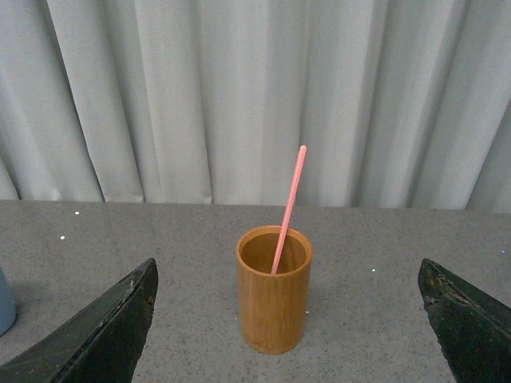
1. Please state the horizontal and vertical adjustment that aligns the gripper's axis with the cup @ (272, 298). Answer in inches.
Right: 0.3 inches / down: 7.2 inches.
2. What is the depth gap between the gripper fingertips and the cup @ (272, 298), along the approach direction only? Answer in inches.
About 6.0 inches.
